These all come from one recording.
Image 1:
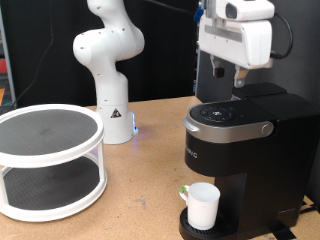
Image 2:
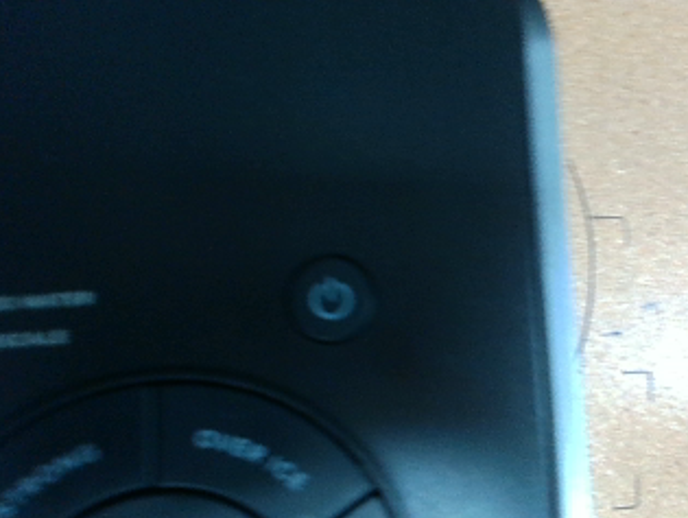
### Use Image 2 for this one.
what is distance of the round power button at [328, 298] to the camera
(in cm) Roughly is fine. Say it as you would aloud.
nine centimetres

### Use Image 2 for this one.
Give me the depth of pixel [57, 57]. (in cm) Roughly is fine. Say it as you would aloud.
nine centimetres

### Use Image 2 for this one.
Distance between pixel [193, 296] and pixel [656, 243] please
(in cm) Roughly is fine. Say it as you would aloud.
forty-one centimetres

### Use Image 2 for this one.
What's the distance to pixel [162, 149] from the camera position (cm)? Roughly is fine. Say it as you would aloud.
nine centimetres

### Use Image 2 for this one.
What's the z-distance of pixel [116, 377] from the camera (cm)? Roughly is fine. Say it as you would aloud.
nine centimetres

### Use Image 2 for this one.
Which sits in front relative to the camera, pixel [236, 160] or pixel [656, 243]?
pixel [236, 160]

